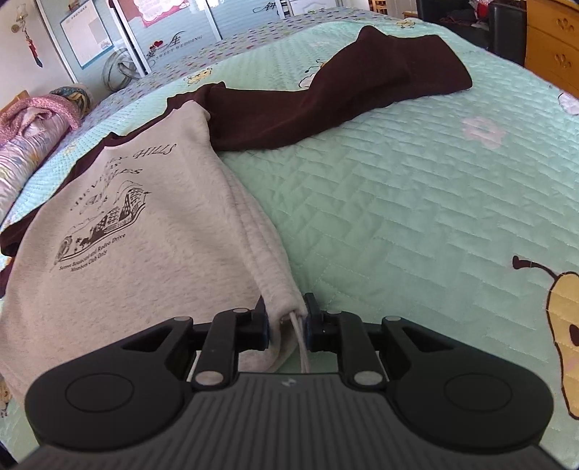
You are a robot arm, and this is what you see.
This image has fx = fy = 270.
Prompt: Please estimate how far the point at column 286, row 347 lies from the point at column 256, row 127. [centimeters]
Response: 23.0 cm

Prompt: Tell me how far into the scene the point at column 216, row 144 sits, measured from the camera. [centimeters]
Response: 28.2 cm

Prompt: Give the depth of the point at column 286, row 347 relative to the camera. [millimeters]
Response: 122 mm

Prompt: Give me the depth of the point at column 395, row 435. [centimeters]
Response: 3.7 cm

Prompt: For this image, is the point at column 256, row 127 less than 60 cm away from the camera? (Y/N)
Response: Y

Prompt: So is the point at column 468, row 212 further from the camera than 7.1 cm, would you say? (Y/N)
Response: Y

